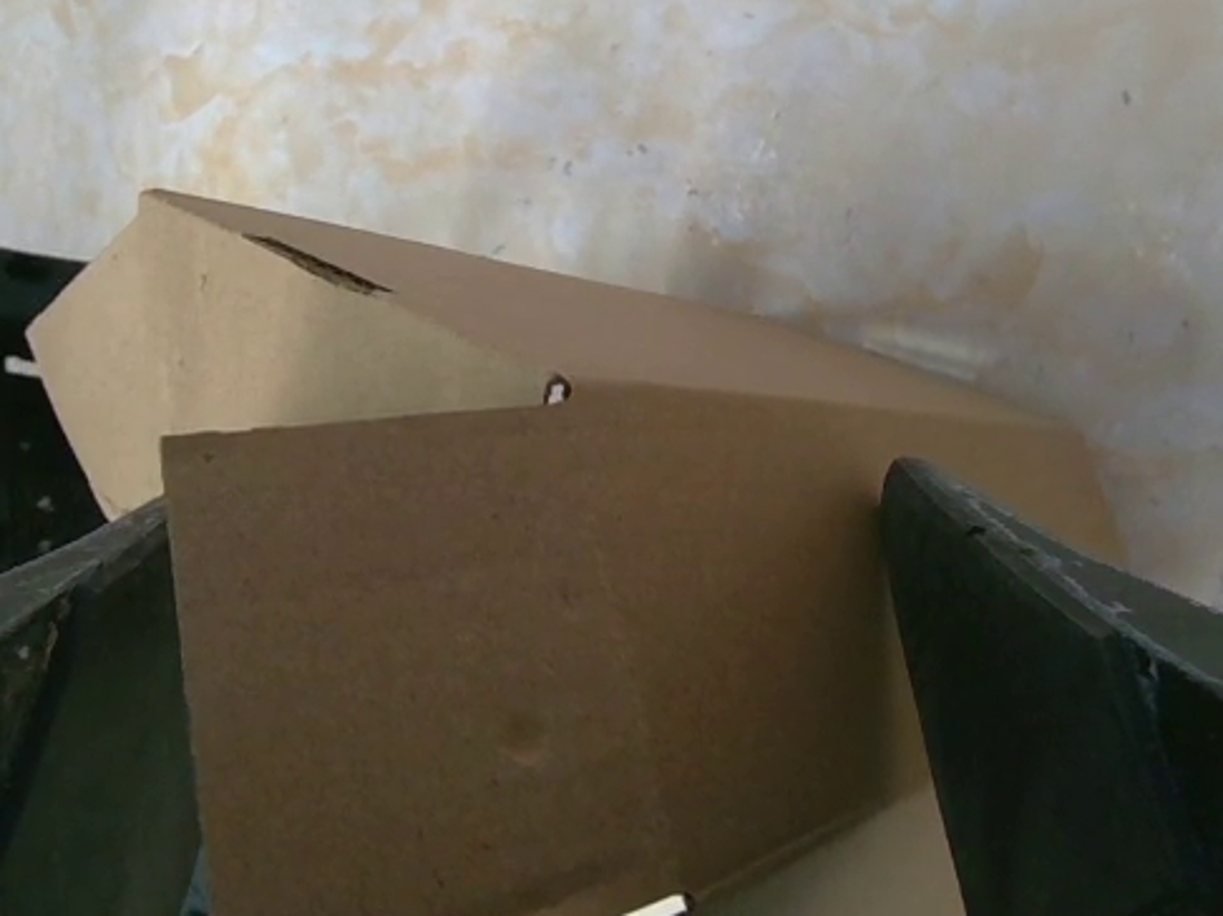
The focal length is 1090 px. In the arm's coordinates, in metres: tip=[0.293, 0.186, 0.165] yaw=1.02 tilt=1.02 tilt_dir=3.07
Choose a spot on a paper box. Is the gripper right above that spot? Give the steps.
Paper box: pixel (519, 474)
Spot straight below the gripper: (953, 409)
Offset right in the image ≈ 0.019 m (measured in the arm's xy plane; from this camera angle, the point appears left of the landing spot)
Offset up in the image ≈ 0.006 m (measured in the arm's xy plane; from this camera angle, the point appears below the landing spot)
Image right, in the arm's axes = (cos(yaw), sin(yaw)) = (cos(1.02), sin(1.02)) = (0.523, 0.852)
Image up, in the arm's axes = (-sin(yaw), cos(yaw)) = (-0.852, 0.523)
Move = offset right × image right + offset up × image up = 0.019 × (0.523, 0.852) + 0.006 × (-0.852, 0.523) = (0.005, 0.019) m
Target = tip + move = (0.293, 0.186) + (0.005, 0.019) = (0.298, 0.205) m
Distance to move = √(0.005² + 0.019²) = 0.01965 m
Lined up (within 0.02 m)? 0.01965 < 0.02, so yes
